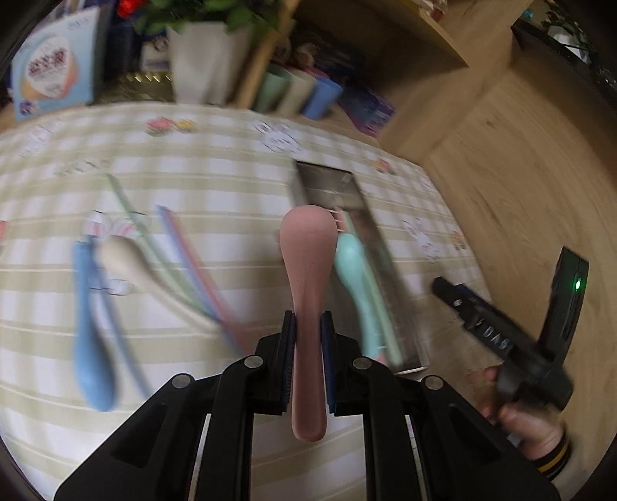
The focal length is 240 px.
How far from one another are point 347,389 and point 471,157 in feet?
2.211

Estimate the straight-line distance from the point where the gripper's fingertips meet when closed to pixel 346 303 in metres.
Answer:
0.134

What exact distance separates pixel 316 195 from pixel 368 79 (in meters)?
0.615

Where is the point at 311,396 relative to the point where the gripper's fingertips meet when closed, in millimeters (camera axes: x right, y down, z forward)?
(2, 29, -36)

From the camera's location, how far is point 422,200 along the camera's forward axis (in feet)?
1.635

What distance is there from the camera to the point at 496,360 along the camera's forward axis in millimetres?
346

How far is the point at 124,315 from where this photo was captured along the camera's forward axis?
0.499 feet

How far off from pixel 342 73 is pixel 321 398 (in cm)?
80.1

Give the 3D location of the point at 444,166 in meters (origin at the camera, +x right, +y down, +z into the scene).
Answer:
(0.395, -0.259, 0.566)

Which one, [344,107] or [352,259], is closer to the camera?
[352,259]

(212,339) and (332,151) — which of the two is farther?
(332,151)

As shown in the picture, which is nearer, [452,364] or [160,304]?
[160,304]

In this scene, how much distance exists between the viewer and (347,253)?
0.268 m

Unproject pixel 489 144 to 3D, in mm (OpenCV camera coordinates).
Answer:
(475, -289, 427)

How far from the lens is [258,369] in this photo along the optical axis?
0.071 metres

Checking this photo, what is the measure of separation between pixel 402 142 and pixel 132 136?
609 millimetres

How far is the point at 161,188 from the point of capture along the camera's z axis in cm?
22.5

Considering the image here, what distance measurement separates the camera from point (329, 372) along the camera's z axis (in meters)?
0.075

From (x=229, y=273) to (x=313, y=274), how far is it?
4.58 inches

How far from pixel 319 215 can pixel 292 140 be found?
295 mm

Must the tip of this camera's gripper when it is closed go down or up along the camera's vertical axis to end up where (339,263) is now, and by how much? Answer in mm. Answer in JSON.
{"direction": "up", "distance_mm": 27}

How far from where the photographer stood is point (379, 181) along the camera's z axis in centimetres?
44.0

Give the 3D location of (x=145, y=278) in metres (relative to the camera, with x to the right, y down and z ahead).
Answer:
(-0.136, 0.019, 0.167)

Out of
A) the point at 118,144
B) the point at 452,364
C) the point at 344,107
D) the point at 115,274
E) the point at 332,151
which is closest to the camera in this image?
the point at 115,274

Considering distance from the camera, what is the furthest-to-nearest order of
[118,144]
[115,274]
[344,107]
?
[344,107] → [118,144] → [115,274]

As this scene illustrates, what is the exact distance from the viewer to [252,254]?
0.237 m

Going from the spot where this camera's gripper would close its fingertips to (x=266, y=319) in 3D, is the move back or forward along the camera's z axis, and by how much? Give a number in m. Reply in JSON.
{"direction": "forward", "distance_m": 0.080}
